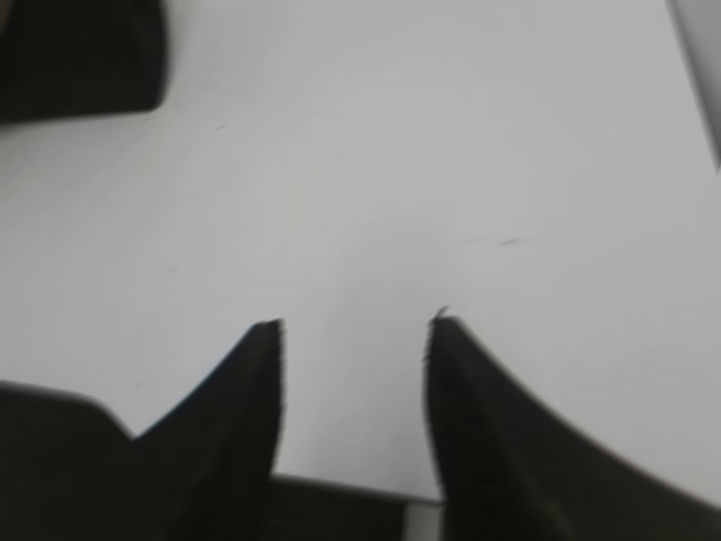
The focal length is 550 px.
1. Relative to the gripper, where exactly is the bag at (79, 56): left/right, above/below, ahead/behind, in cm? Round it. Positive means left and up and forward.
(18, 4, 29)
